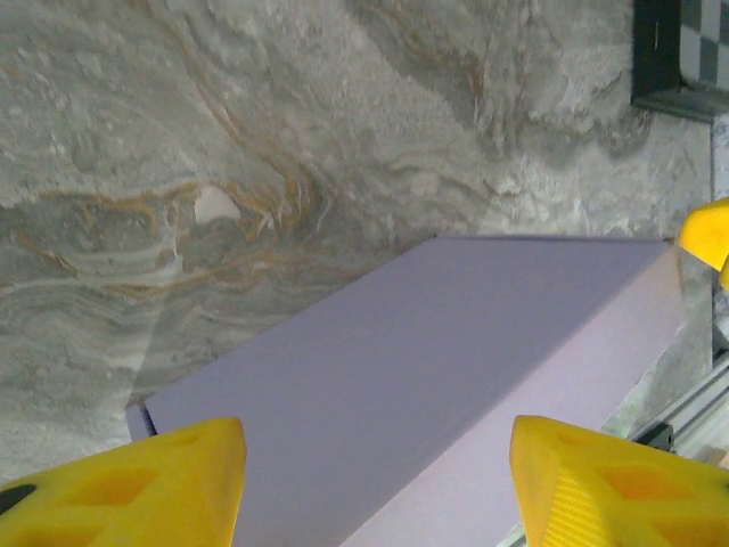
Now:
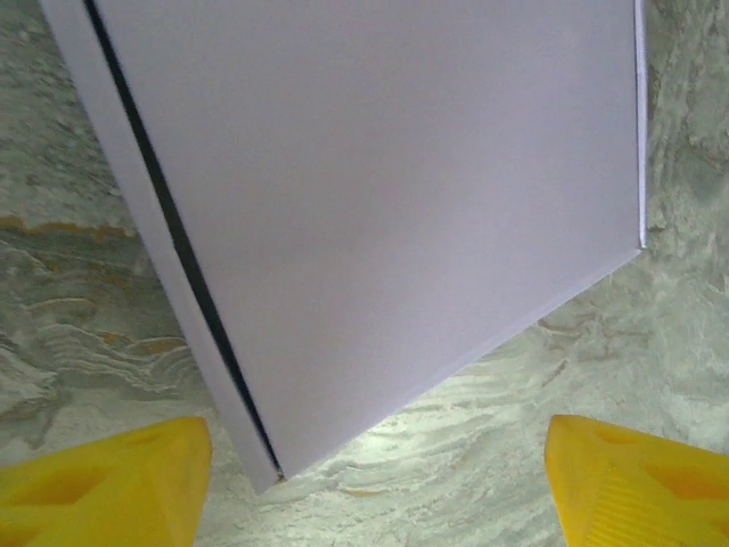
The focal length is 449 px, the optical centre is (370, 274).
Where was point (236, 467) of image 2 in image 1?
[80, 400]
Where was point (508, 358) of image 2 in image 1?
hidden
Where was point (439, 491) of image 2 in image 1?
hidden
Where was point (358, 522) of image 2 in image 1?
hidden
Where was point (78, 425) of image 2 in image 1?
out of view
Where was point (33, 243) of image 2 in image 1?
out of view
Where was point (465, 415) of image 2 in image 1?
hidden
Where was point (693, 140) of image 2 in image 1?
[532, 116]
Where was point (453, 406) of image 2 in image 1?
hidden
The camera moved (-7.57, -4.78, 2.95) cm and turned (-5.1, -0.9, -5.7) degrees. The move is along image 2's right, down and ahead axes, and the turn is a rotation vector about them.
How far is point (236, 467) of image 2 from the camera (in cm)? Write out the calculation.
Match in image 1: (80, 400)
Lens distortion: small
Corrected for the turn = (80, 400) rotated by (5.1, 0.9, 5.7) degrees = (86, 329)
Parallax in x = 86 - 236 = -150 px
Pixels from centre = 86 - 370 = -284 px
Depth = (focal length · move right - pixels from centre · move ahead) / parallax = (449 · (-7.57) - (-284) · 2.95) / (-150) = (-3398.93 - (-837.8)) / (-150) = -2561.13 / (-150) = 17.1 cm
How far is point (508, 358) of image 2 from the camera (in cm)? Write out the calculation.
Match in image 1: hidden, so can't triangulate
Estimated depth ≈ 24.0 cm
